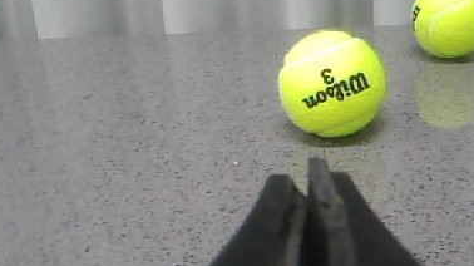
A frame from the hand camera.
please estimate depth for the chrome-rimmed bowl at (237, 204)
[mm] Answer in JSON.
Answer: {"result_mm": null}
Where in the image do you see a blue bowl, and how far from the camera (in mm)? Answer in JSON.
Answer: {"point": null, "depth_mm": null}
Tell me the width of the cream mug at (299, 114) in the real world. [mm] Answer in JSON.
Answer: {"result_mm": null}
